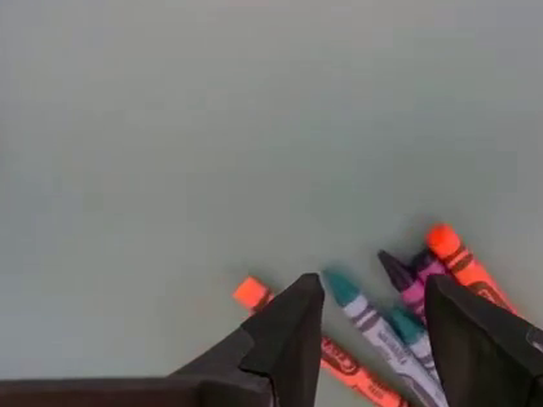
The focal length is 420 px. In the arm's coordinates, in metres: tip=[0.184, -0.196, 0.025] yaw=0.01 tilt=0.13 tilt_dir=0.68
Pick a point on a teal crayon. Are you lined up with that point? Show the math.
Teal crayon: at (356, 310)
Where the gripper would land: (362, 269)
Error right in the image ~ -0.002 m
Error up in the image ~ -0.013 m
Image right, in the arm's axes = (cos(yaw), sin(yaw)) = (cos(0.01), sin(0.01)) = (1.000, 0.010)
Image up, in the arm's axes = (-sin(yaw), cos(yaw)) = (-0.010, 1.000)
Move = error right * image right + error up * image up = -0.002 * (1.000, 0.010) + (-0.013) * (-0.010, 1.000) = (-0.002, -0.013) m
Goal = tip + move = (0.184, -0.196) + (-0.002, -0.013) = (0.182, -0.209) m
Length of the move = sqrt((-0.002)**2 + (-0.013)**2) = 0.013 m
Lined up (within 0.02 m)? 0.013 < 0.02, so yes
